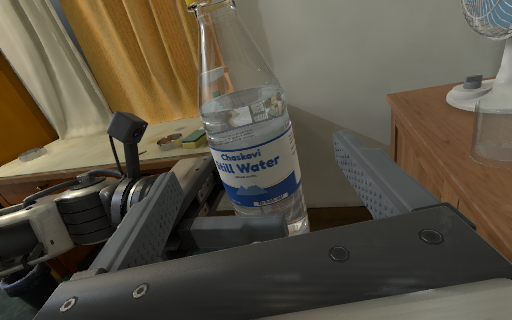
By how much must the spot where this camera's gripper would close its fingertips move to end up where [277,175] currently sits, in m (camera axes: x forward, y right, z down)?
(0.016, 0.016, 0.007)

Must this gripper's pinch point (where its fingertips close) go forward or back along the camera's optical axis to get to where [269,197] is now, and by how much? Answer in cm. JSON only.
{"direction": "forward", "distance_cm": 2.1}

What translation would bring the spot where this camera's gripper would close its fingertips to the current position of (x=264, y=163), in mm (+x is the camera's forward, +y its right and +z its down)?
(9, 7, -1)

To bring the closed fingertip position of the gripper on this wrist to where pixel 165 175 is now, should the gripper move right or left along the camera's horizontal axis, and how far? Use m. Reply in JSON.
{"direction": "left", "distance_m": 0.055}

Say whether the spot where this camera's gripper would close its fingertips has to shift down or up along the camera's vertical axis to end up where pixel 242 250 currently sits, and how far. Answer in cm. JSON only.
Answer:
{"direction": "down", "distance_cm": 2.1}

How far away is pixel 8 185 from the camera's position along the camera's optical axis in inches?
46.56

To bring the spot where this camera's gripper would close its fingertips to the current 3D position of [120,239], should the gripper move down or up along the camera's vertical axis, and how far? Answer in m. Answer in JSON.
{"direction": "down", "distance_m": 0.030}

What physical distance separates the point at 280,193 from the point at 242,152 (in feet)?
0.144

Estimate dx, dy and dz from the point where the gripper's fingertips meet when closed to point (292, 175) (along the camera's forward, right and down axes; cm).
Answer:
(2.5, 2.8, 0.8)

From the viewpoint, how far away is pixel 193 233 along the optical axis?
0.187m

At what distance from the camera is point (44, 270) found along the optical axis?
4.407ft

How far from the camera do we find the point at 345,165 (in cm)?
13.1

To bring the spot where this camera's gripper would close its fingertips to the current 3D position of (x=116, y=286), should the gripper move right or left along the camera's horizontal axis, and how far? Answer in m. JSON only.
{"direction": "left", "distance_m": 0.037}

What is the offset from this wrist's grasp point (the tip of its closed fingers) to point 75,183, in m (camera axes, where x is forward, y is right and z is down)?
(0.101, -0.191, 0.021)

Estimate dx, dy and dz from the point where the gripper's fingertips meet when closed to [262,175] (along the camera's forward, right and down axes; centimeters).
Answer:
(1.2, 0.6, 0.7)

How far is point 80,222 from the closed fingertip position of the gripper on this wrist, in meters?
0.207

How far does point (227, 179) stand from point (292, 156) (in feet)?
0.167

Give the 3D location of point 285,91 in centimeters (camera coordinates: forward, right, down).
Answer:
(110.7, 13.7, -31.7)

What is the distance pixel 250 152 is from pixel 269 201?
42 millimetres

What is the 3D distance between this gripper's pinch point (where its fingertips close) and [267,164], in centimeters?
1.3
